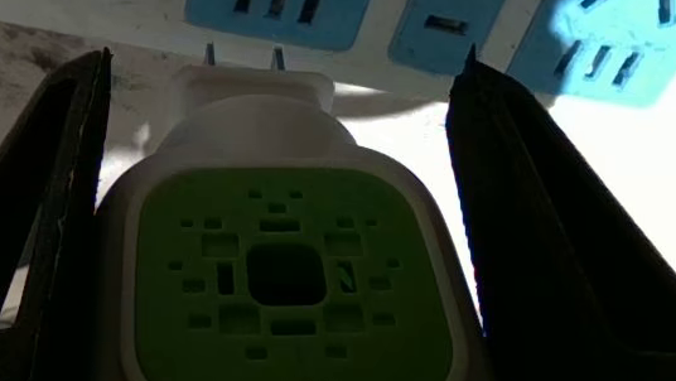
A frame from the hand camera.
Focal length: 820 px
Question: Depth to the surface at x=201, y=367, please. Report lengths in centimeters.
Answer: 8.1 cm

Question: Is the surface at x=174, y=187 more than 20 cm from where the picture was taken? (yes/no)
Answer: no

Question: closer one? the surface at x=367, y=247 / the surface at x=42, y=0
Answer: the surface at x=367, y=247

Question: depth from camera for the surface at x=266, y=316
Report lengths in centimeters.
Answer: 8.5 cm

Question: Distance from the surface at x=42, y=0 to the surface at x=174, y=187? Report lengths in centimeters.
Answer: 7.9 cm

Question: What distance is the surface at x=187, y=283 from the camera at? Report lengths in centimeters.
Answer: 8.7 cm

